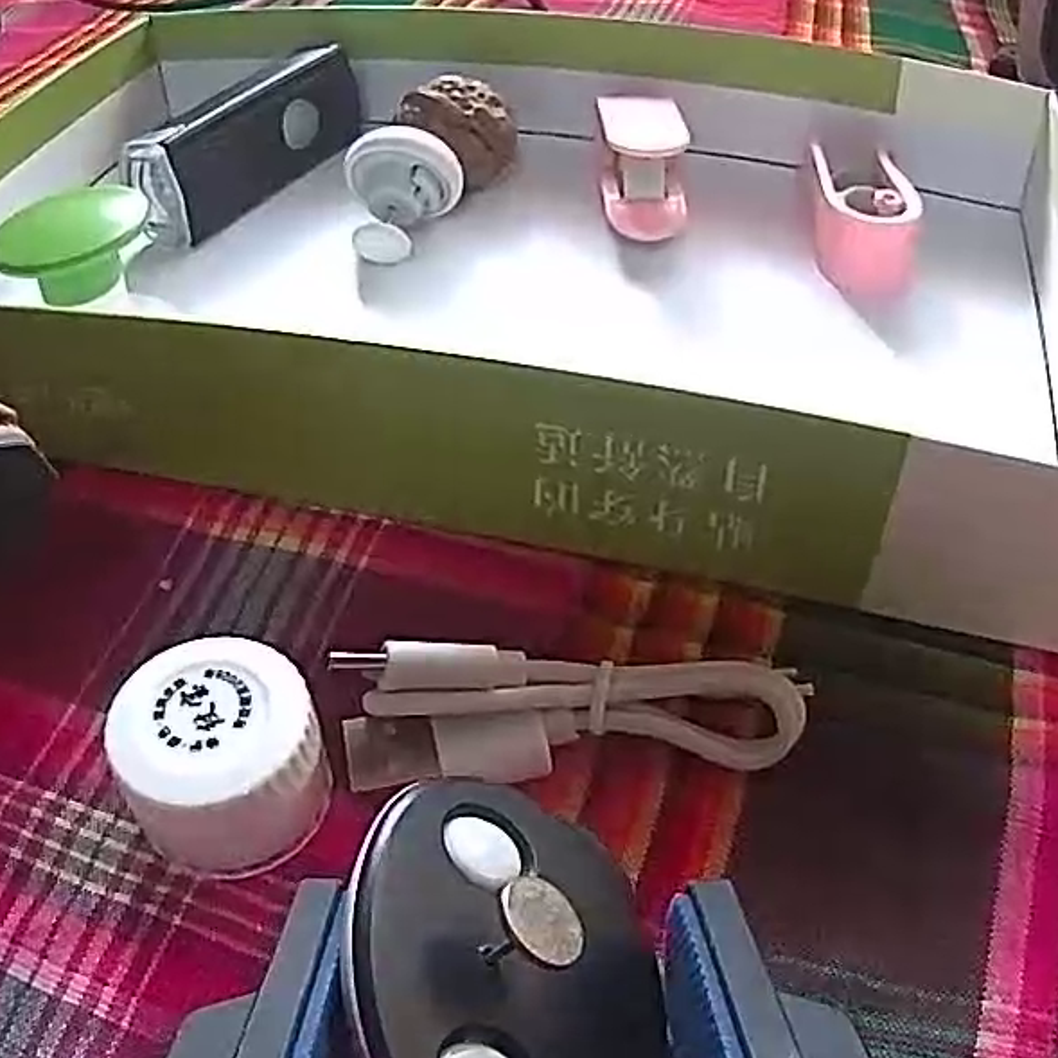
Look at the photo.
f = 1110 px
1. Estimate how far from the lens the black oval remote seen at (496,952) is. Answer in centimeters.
The camera is 11.1 centimeters from the black oval remote seen at (496,952).
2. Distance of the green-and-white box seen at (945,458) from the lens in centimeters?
About 13.5 centimeters from the camera.
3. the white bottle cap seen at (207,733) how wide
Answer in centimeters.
Close to 2.6 centimeters.
